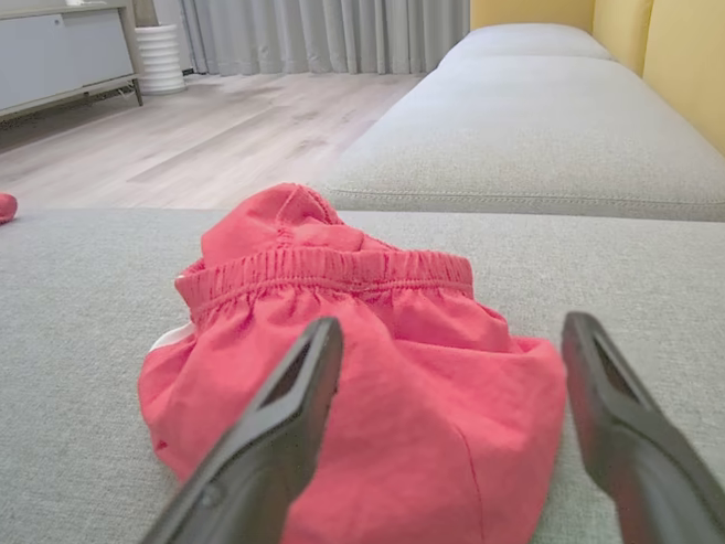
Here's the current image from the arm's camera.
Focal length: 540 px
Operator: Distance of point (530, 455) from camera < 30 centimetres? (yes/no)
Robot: Yes.
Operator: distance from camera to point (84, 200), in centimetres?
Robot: Roughly 179.6 centimetres.
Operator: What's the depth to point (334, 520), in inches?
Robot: 6.6 inches.
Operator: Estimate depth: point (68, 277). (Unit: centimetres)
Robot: Roughly 40.2 centimetres from the viewpoint.
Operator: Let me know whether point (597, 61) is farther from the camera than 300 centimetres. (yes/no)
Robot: No.
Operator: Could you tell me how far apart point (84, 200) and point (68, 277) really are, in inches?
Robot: Best guess: 61.0 inches.
